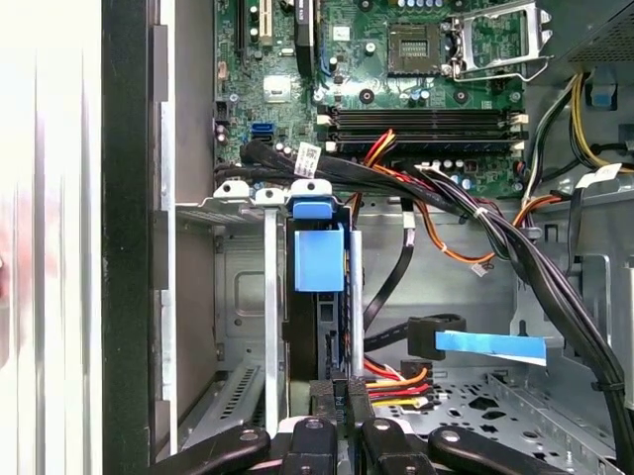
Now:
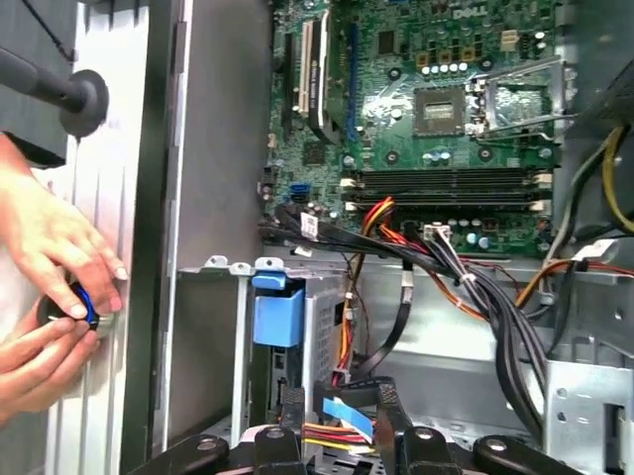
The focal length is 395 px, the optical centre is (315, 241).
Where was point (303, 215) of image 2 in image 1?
[302, 145]
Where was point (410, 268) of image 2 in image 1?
[411, 209]
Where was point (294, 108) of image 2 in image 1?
[251, 32]
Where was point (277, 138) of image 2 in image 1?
[229, 68]
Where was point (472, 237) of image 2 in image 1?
[455, 178]
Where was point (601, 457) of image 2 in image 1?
out of view
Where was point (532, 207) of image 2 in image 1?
[514, 146]
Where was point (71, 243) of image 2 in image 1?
out of view
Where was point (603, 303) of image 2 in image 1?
[629, 219]
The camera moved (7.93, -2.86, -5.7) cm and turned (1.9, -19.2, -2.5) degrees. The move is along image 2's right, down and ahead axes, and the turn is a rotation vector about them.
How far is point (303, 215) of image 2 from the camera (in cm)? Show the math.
Same point in image 1: (302, 145)
Lens distortion: small
Without the rotation = (302, 145) rotated by (-1.9, 19.2, 2.5) degrees = (442, 157)
Shift in x = 442 − 303 = 139 px
Pixels from centre = 442 − 315 = 127 px
Depth = (focal length × move right − pixels from centre × move ahead) ÷ shift = (395 × 7.93 − 127 × (-5.7)) ÷ 139 = (3132.35 − (-723.9)) ÷ 139 = 3856.25 ÷ 139 = 27.7 cm
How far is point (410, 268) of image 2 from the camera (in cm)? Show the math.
Same point in image 1: (411, 209)
Lens distortion: small
Without the rotation = (411, 209) rotated by (-1.9, 19.2, 2.5) degrees = (571, 226)
Shift in x = 571 − 410 = 161 px
Pixels from centre = 571 − 315 = 256 px
Depth = (focal length × move right − pixels from centre × move ahead) ÷ shift = (395 × 7.93 − 256 × (-5.7)) ÷ 161 = (3132.35 − (-1459.2)) ÷ 161 = 4591.55 ÷ 161 = 28.5 cm
